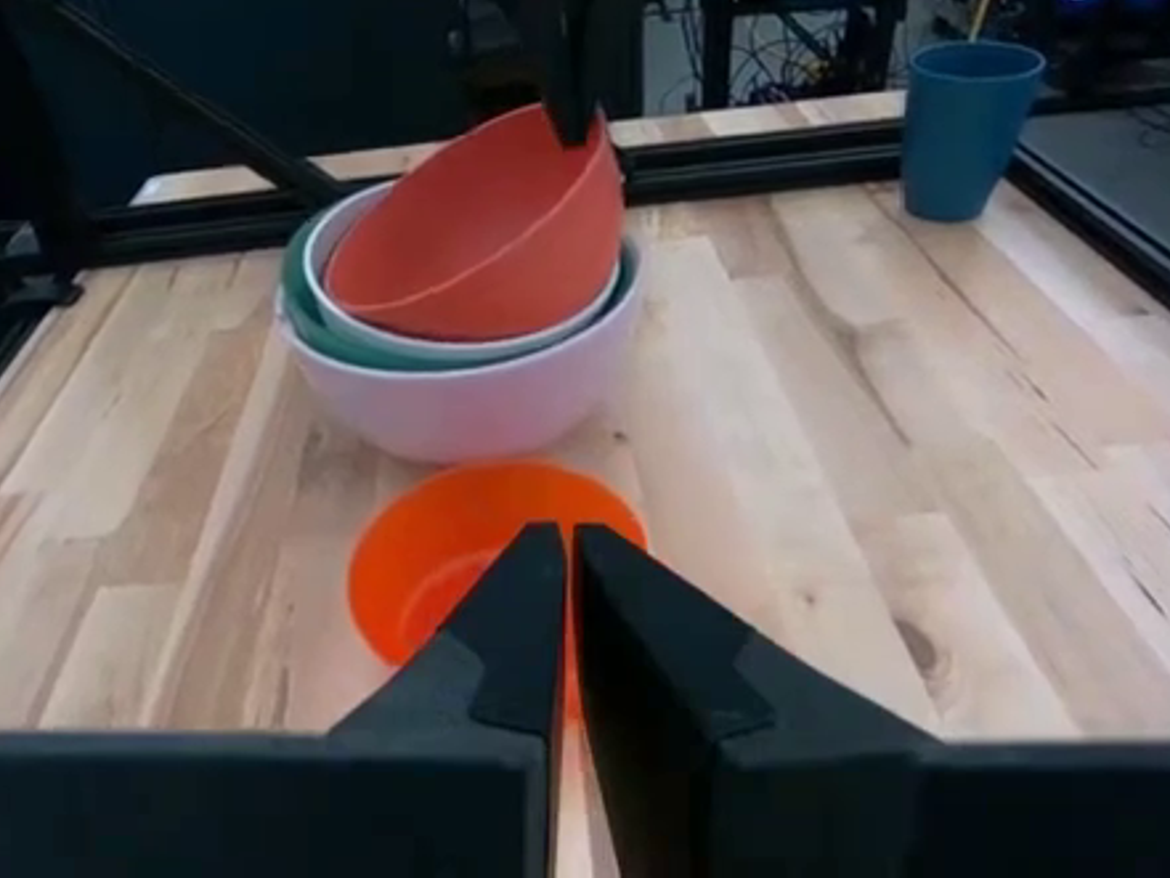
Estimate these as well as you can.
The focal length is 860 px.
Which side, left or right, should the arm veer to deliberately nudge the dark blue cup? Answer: right
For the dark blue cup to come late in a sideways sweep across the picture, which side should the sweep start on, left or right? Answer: left
